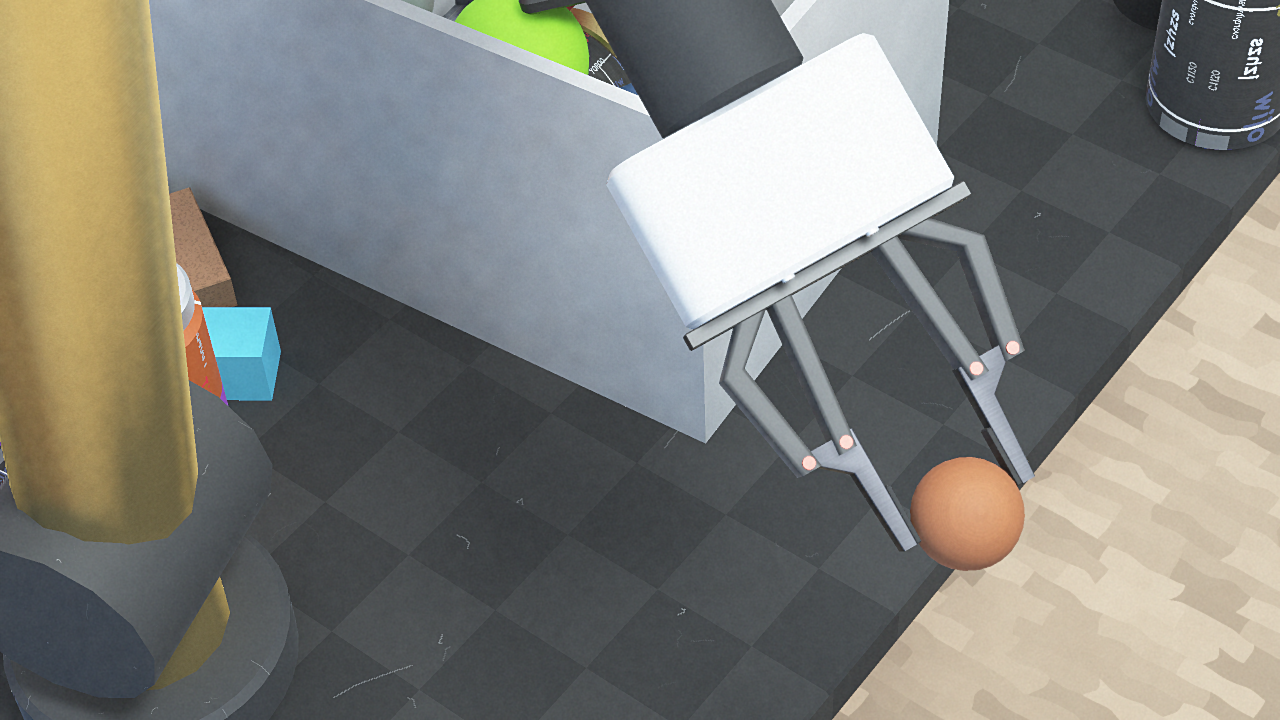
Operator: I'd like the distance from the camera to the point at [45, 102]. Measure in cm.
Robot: 76.5
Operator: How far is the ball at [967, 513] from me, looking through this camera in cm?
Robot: 78.0
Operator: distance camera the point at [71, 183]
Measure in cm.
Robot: 79.8
